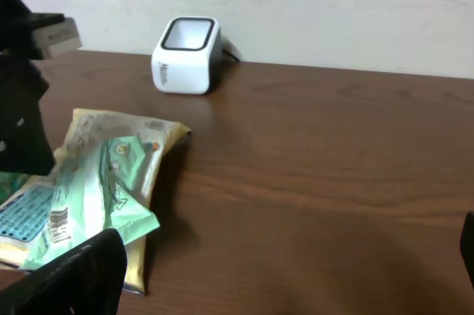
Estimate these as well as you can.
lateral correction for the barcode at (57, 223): left
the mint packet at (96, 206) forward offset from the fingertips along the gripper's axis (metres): 0.134
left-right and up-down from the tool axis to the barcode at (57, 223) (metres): 0.167 left and 0.091 down
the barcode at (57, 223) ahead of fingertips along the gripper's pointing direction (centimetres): 11.8
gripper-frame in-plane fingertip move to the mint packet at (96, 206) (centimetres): 14.6 left and 8.8 down
